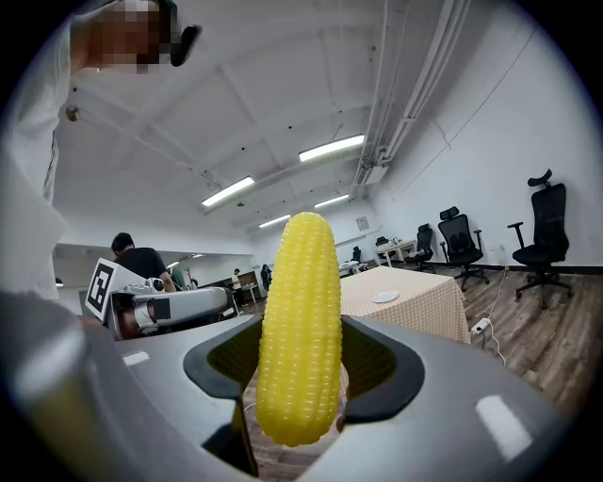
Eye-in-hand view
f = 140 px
**Distance of the small white plate near (385, 296) from the lens?
(A) 1.0 m
(B) 0.7 m
(C) 2.1 m
(D) 1.5 m**
B

**Is the surface at (272, 234) more distant from the camera than 11 m?
(A) No
(B) Yes**
A

**How far is the surface at (357, 140) from me, looking through this camera?
(A) 1.0 m
(B) 2.1 m**
B

